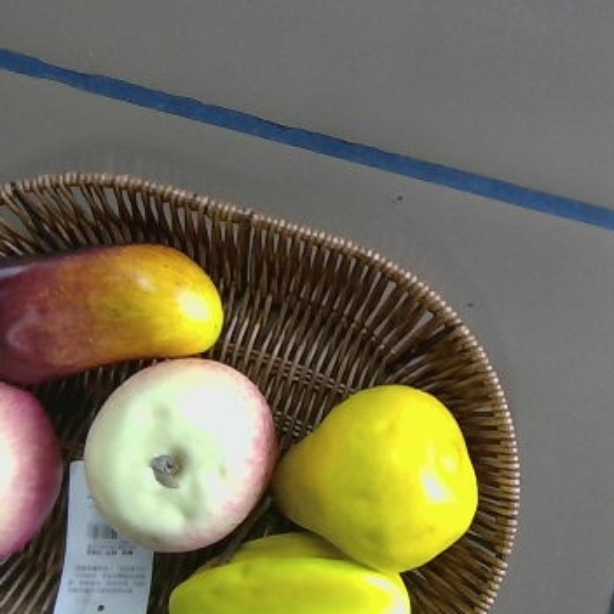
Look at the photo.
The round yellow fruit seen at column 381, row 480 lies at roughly 32.1cm from the camera.
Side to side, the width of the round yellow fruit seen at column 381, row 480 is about 7.3cm.
